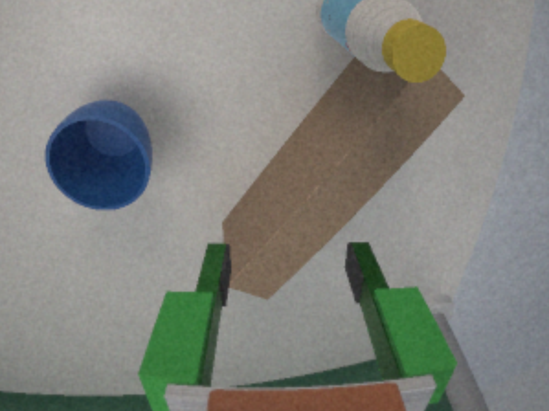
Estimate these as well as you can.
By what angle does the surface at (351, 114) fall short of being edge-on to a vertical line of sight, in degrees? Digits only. 0
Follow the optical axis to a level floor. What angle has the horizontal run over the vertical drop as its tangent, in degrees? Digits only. 40
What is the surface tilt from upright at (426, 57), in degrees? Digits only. 90
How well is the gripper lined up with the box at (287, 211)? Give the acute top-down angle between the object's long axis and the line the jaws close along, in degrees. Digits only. 54
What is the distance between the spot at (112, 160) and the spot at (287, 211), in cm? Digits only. 15.4
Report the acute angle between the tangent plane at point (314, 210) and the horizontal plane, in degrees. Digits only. 1
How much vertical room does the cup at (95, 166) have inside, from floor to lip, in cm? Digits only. 5.3
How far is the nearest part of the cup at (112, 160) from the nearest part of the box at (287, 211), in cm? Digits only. 9.3
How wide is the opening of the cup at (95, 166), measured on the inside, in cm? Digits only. 7.3
